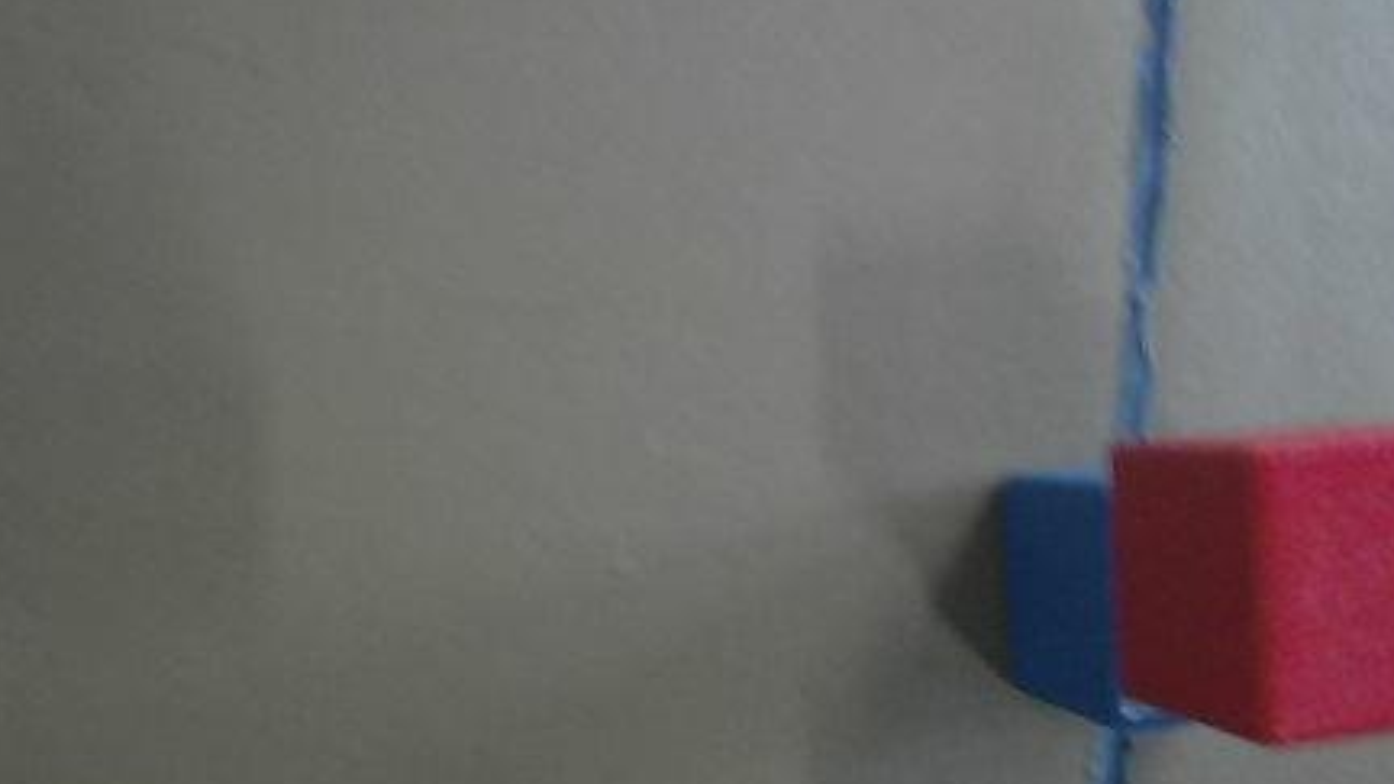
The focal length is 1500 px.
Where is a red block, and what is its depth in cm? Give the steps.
Pixel: (1318, 588)
Edge pixels: (1315, 432), (1333, 738)
Span in the image = sqrt((1333 - 1315)^2 + (738 - 432)^2) = 307 px
Actual span ≈ 5.3 cm
Distance from the camera = focal length * actual span / span in the image = 1500 * 5.3 / 307 = 25.9 cm
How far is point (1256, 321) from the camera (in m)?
0.343
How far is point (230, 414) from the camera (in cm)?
30.3
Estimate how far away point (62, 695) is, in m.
0.300
